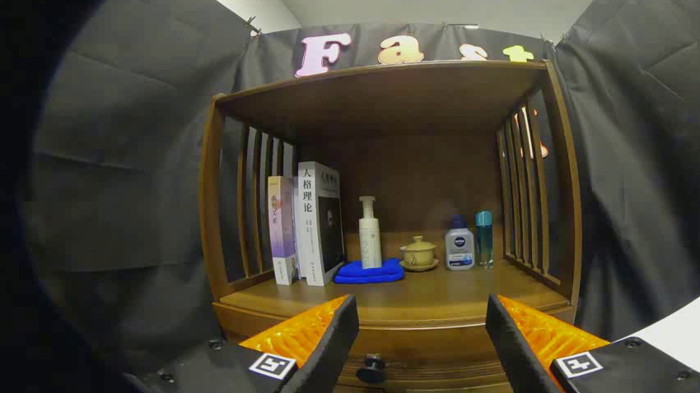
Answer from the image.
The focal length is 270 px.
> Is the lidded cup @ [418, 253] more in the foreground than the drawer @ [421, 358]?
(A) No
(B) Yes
(A) No
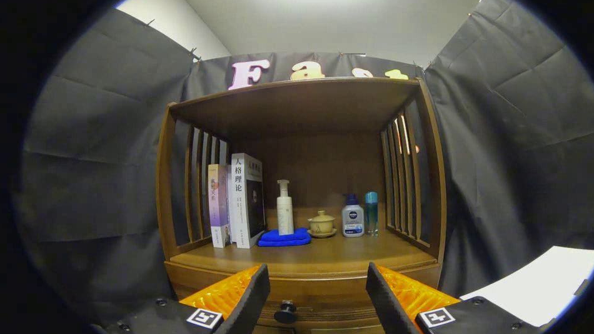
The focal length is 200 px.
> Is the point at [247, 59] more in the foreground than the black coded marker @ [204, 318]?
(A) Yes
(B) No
(B) No
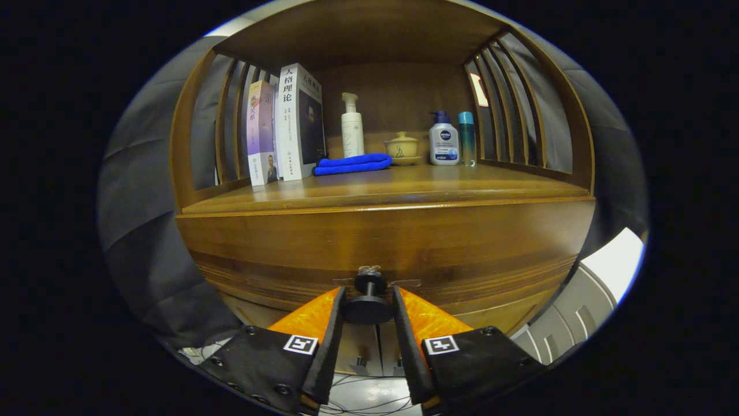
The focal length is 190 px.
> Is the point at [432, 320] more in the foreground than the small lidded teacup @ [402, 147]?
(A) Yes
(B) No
(A) Yes
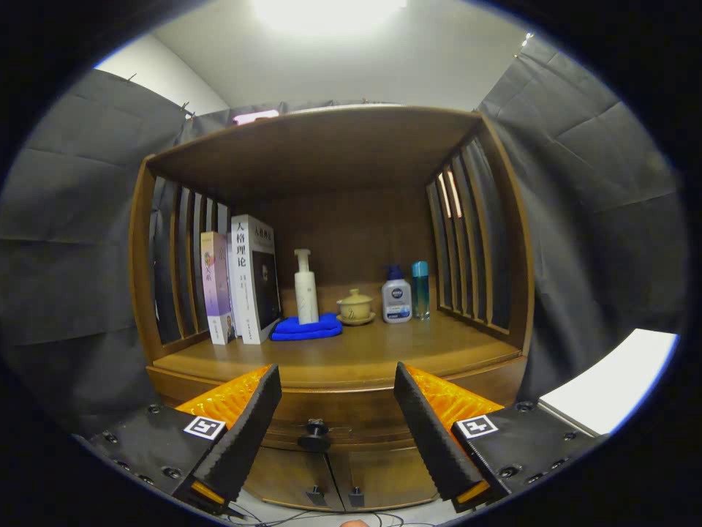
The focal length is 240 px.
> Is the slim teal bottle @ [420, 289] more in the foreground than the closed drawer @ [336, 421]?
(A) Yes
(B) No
(B) No
